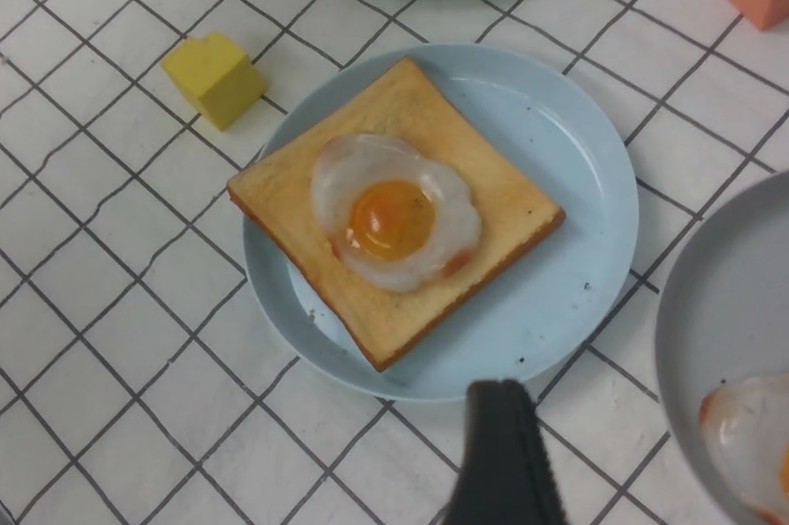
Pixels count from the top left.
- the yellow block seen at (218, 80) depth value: 45.9 centimetres
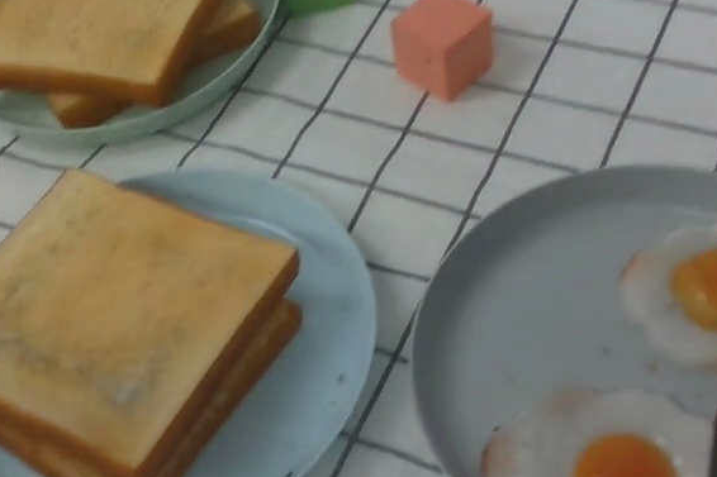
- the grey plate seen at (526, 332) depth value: 48.0 centimetres
